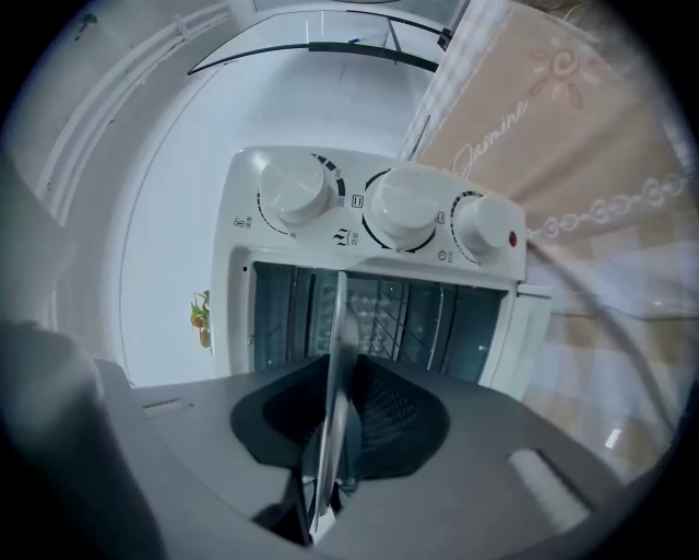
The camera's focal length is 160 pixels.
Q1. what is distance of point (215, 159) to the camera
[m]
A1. around 0.520 metres

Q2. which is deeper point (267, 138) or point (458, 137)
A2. point (267, 138)

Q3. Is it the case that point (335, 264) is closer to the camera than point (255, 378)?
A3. no

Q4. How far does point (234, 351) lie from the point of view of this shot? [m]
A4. around 0.094 metres

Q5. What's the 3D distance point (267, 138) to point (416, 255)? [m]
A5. around 0.818 metres

